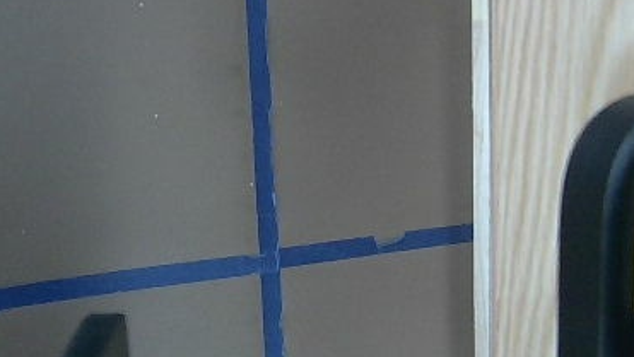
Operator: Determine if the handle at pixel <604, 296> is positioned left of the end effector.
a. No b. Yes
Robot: a
